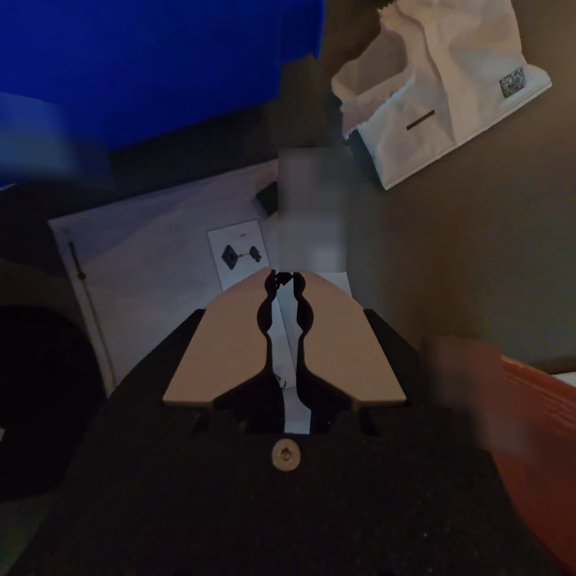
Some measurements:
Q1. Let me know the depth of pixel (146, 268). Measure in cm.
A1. 15.9 cm

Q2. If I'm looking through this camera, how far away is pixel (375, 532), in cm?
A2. 4.0 cm

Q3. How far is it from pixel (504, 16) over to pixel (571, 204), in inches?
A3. 4.7 in

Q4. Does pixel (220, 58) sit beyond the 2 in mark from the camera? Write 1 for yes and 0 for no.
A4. 1

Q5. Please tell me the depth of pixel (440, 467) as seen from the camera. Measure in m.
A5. 0.051 m

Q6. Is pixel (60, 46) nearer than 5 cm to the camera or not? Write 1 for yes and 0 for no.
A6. 0

